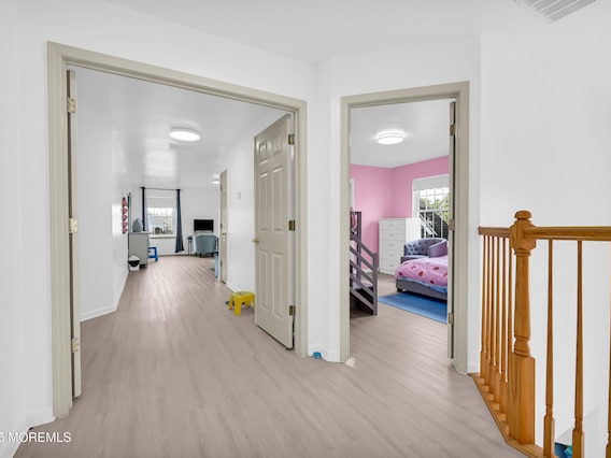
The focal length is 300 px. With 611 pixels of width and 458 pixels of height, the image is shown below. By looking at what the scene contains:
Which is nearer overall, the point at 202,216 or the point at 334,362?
the point at 334,362

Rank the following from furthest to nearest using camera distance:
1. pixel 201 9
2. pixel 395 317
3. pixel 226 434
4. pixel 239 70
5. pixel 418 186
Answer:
1. pixel 418 186
2. pixel 395 317
3. pixel 239 70
4. pixel 201 9
5. pixel 226 434

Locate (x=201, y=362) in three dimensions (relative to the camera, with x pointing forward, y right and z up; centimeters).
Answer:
(246, -86, -111)

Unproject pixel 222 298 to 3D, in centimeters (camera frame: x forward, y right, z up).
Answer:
(471, -132, -110)

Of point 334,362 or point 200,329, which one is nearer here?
point 334,362

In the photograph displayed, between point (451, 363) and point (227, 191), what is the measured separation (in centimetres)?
456

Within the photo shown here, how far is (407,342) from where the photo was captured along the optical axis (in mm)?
2926

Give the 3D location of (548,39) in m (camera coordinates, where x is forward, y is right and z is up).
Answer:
(2.23, 1.86, 1.45)

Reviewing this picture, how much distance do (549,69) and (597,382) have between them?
3.53m

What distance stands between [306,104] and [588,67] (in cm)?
263

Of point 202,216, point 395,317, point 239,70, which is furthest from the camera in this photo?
point 202,216

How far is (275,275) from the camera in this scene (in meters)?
2.92

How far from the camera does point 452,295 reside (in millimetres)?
2352

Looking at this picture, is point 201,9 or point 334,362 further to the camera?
point 334,362

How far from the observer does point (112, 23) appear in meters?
1.87

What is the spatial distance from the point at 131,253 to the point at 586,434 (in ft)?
30.2

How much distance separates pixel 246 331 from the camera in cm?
320

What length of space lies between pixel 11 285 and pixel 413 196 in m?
7.06

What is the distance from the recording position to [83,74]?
278 centimetres

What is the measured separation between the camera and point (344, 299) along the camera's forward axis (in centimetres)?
249

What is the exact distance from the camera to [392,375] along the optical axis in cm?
224

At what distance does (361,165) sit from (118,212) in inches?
207

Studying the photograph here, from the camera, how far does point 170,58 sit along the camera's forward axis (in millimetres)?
2063
